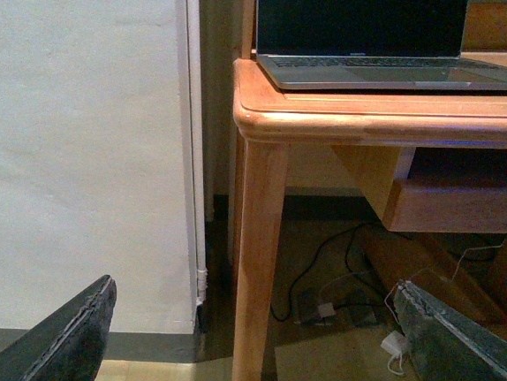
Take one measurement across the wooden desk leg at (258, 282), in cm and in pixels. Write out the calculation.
Real size ≈ 4.0 cm
Edge pixels: (238, 281), (272, 284)
Size in the image = √((272 - 238)² + (284 - 281)²) = 34 px
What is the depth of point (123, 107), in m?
0.591
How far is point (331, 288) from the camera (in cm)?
120.8
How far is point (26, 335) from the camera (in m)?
0.073
